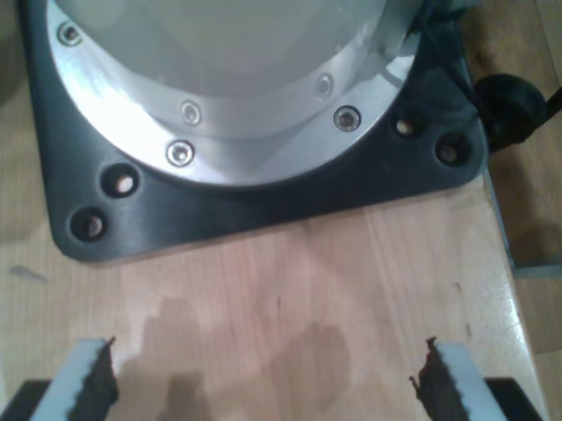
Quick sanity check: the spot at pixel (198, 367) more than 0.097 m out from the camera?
Yes
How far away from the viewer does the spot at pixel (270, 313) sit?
About 0.175 m
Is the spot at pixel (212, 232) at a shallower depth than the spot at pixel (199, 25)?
No
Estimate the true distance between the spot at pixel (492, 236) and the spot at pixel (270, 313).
About 0.077 m
